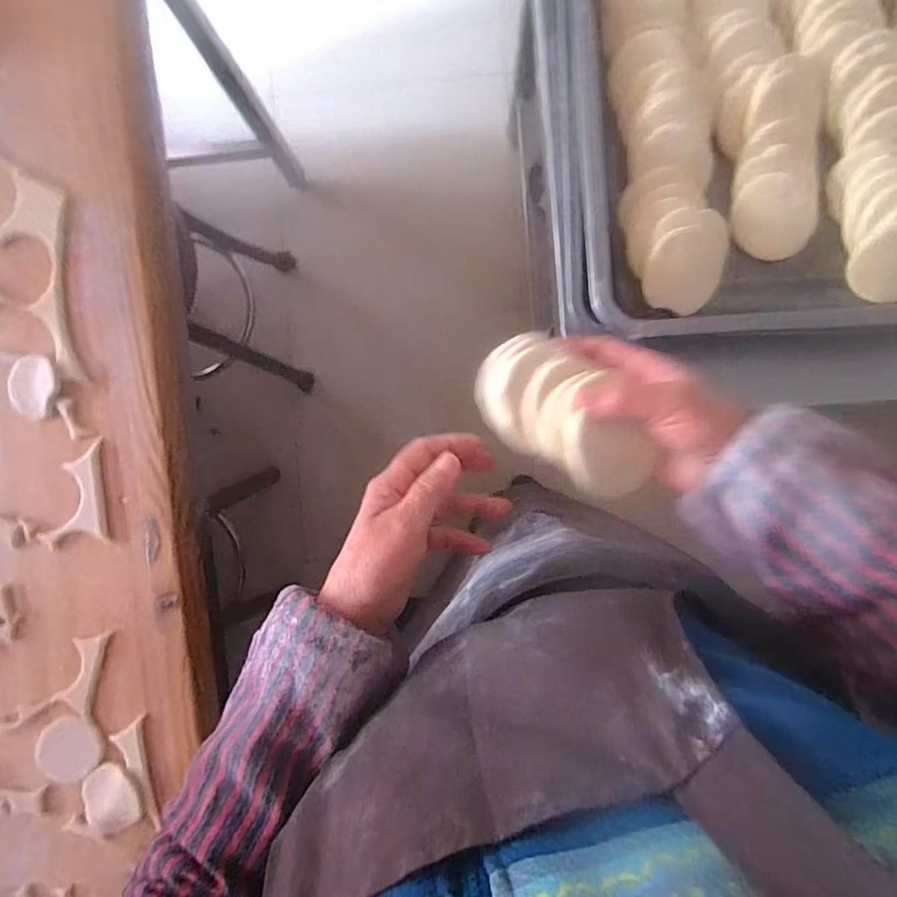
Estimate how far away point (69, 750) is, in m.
0.54
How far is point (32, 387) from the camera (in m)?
0.54
